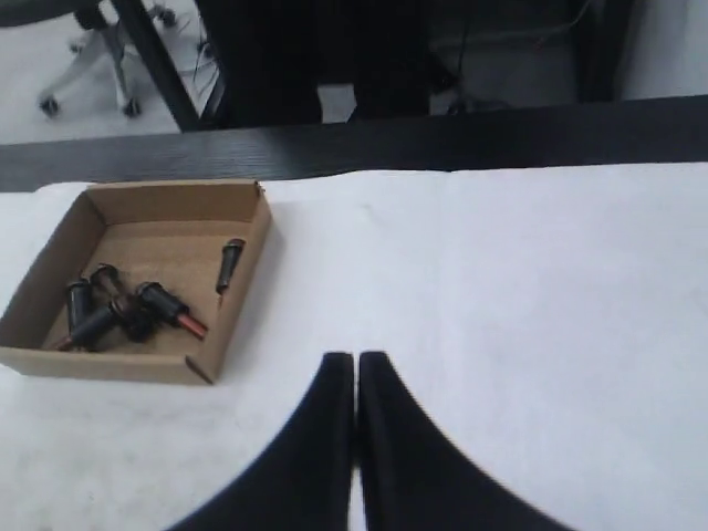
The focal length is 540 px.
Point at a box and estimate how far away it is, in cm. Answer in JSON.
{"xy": [123, 365], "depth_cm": 34.5}
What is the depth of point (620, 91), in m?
1.311
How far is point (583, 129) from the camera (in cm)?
43.8
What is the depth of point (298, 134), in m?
0.496
